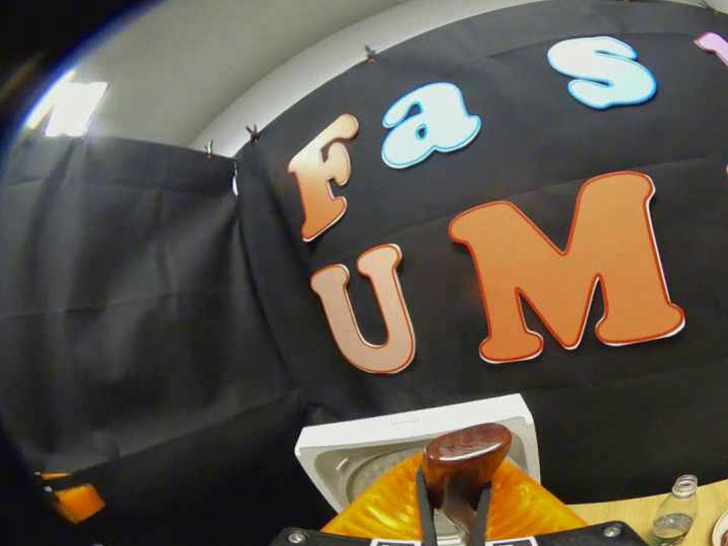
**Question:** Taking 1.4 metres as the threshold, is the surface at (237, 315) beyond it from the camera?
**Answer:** No.

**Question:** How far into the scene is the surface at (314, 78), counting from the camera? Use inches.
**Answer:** 33.0 inches.

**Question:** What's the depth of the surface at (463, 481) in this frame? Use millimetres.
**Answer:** 84 millimetres.

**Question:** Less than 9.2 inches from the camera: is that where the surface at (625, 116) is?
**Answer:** No.

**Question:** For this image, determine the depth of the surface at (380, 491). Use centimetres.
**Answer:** 9.1 centimetres.

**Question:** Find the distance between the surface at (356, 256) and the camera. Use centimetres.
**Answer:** 76.4 centimetres.

